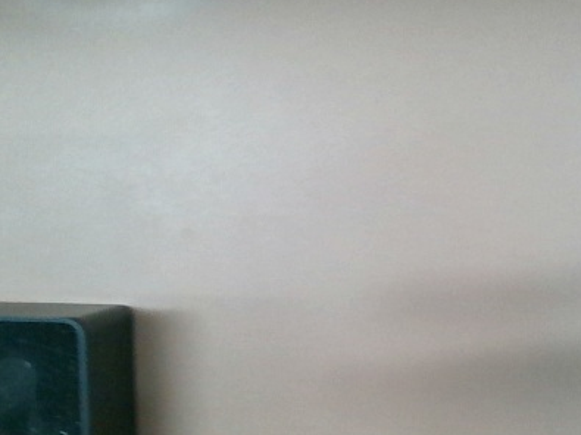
Q1. farther from camera: the spot at (97, 274) than the spot at (571, 21)?
(A) No
(B) Yes
A1. (B) Yes

Q2. Could you check if the spot at (450, 379) is closer to the camera than 0.31 m?
(A) Yes
(B) No
A2. (B) No

Q3. What depth does the camera see the spot at (106, 216) at?
(A) 1.659 m
(B) 0.923 m
(C) 0.286 m
(D) 0.513 m
A3. (D) 0.513 m

Q4. Is the spot at (406, 58) more than 0.6 m from where the picture was taken?
(A) No
(B) Yes
A4. (A) No

Q5. how about the spot at (391, 277), is it farther than 0.79 m from the camera
(A) Yes
(B) No
A5. (B) No

Q6. how far away is the spot at (531, 207) from the camera in this shot
(A) 0.655 m
(B) 0.451 m
(C) 0.950 m
(D) 0.311 m
A6. (B) 0.451 m

